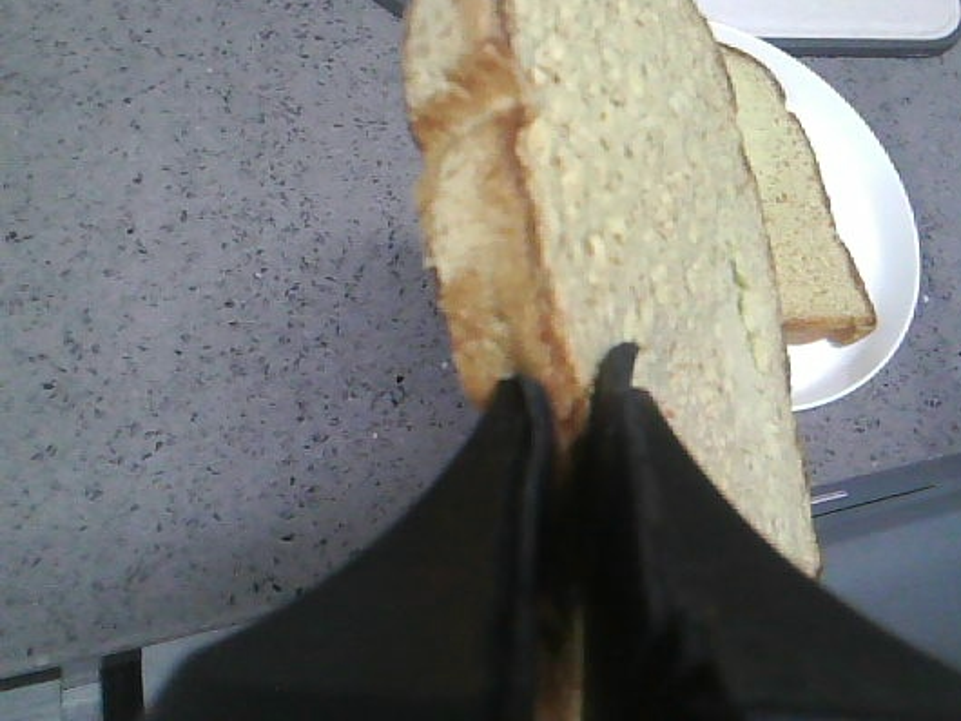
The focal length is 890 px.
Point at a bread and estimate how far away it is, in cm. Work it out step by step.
Position in the image: (827, 305)
Edges: (777, 82), (833, 340)
Span in the image = sqrt((833 - 777)^2 + (340 - 82)^2) = 264 px
Actual span: about 11.0 cm
Distance from the camera = focal length * actual span / span in the image = 890 * 11.0 / 264 = 37.1 cm
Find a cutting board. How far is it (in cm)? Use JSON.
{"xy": [856, 9], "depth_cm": 46.6}
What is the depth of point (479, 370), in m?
0.12
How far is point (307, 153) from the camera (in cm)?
33.1
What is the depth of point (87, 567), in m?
0.25
